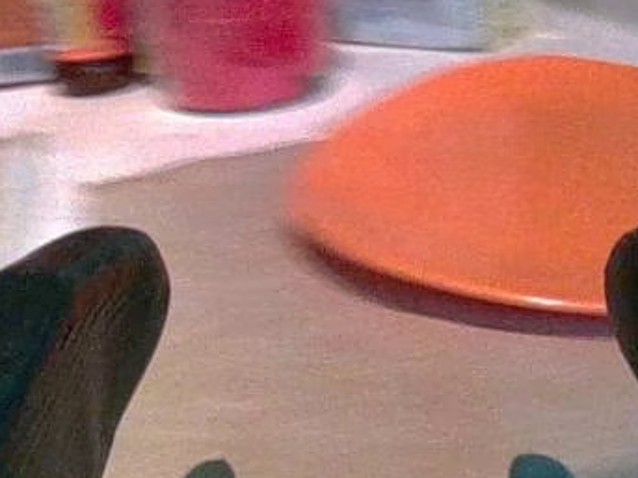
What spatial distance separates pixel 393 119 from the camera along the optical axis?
349mm

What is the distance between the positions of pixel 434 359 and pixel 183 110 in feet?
0.90

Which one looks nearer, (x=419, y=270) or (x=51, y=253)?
(x=51, y=253)

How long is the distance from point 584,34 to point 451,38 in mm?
92

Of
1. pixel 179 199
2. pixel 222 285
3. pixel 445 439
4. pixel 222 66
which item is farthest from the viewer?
pixel 222 66

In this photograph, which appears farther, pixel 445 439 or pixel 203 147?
pixel 203 147

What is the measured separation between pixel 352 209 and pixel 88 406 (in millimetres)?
191

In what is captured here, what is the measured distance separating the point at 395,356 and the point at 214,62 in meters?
0.24

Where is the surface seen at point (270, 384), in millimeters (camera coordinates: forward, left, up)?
(208, 13, -39)

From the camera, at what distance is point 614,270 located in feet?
0.34

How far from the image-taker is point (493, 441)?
0.601ft

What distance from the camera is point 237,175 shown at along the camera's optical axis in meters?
0.34

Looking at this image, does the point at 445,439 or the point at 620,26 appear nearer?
the point at 445,439

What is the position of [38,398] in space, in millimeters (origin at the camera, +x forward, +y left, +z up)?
(65, 24, -14)

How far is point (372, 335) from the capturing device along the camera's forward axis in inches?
8.74

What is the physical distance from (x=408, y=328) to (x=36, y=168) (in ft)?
0.74

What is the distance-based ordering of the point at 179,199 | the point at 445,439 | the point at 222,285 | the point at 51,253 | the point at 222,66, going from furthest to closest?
the point at 222,66, the point at 179,199, the point at 222,285, the point at 445,439, the point at 51,253

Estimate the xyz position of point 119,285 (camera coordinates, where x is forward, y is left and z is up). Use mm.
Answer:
(88, 23, -5)

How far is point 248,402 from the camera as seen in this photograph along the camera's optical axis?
0.661 ft

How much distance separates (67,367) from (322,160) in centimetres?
24.4

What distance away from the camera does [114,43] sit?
46.3 centimetres

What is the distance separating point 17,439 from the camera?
6.2 cm

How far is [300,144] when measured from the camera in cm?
36.3
